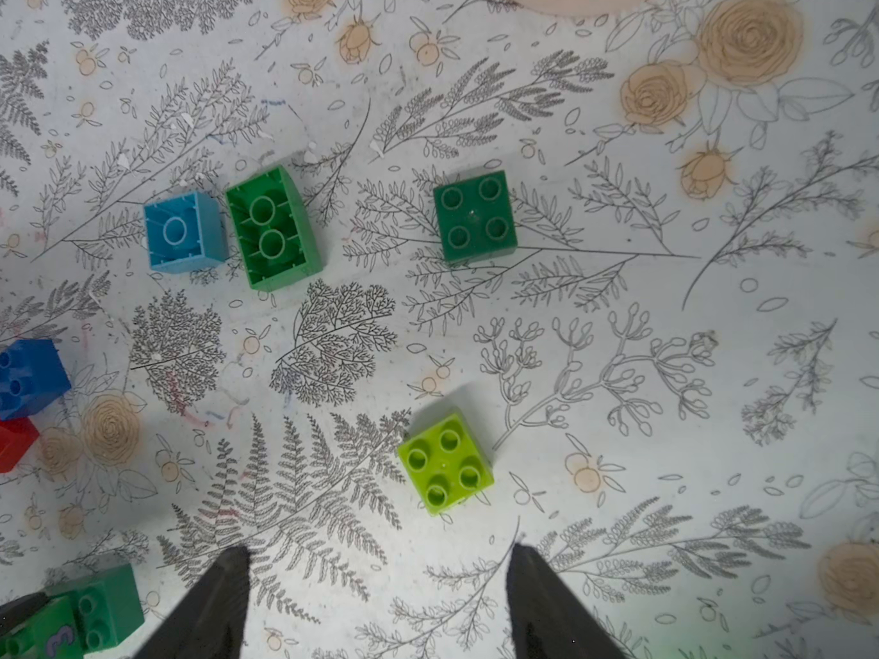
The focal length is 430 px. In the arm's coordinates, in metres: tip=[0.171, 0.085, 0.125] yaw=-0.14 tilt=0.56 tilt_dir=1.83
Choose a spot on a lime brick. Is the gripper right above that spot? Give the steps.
Lime brick: pixel (445, 464)
Spot straight below the gripper: (431, 461)
Error right in the image ≈ 0.006 m
Error up in the image ≈ -0.001 m
Image right, in the arm's axes = (cos(yaw), sin(yaw)) = (cos(-0.14), sin(-0.14)) = (0.990, -0.140)
Image up, in the arm's axes = (-sin(yaw), cos(yaw)) = (0.140, 0.990)
Move = error right × image right + error up × image up = 0.006 × (0.990, -0.140) + (-0.001) × (0.140, 0.990) = (0.006, -0.002) m
New position = tip + move = (0.171, 0.085) + (0.006, -0.002) = (0.177, 0.083) m
Length of the move = √(0.006² + (-0.002)²) = 0.006 m
Lined up (within 0.02 m)? 0.006 < 0.02, so yes
